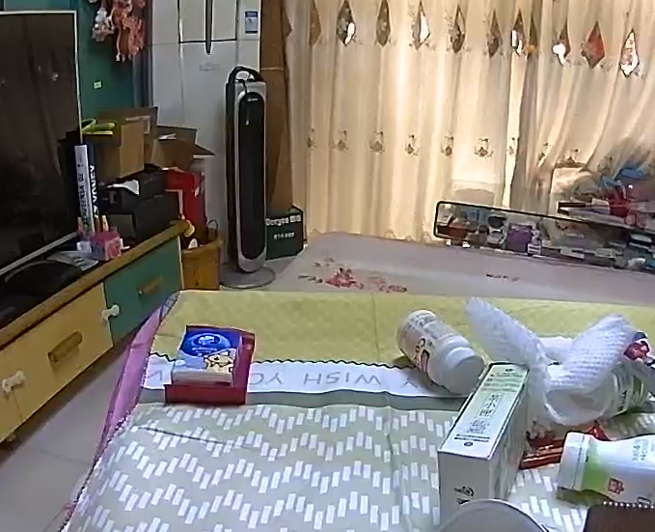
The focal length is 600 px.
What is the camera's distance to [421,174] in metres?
3.071

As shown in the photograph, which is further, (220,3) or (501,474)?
(220,3)

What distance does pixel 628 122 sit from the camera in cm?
271.2

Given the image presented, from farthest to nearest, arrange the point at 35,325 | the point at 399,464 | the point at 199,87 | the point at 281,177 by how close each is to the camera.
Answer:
the point at 281,177 > the point at 199,87 > the point at 35,325 > the point at 399,464

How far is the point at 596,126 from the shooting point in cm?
278.9

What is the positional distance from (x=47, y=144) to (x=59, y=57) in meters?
0.327

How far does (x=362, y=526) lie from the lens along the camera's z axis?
0.356 metres

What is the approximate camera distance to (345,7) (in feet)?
9.485

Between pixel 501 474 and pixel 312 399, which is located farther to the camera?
pixel 312 399

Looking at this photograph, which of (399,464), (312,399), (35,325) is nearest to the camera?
(399,464)

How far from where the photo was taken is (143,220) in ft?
7.225

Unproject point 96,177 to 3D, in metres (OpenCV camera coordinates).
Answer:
(-0.890, -0.371, 2.174)

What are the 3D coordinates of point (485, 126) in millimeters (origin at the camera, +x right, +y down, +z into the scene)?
(806, -756, 2988)

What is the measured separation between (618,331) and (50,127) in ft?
6.754

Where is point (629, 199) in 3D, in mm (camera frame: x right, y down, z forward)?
(1487, -387, 2694)

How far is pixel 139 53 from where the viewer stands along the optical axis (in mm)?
2605

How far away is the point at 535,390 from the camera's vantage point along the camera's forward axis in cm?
40.8

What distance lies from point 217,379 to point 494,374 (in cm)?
23.1

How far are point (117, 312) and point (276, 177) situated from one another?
1.293 m

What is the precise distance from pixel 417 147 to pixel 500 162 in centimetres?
44.5

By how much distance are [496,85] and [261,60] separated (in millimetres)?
1182

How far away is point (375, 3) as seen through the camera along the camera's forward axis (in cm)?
285.7

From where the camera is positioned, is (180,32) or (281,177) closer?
(180,32)
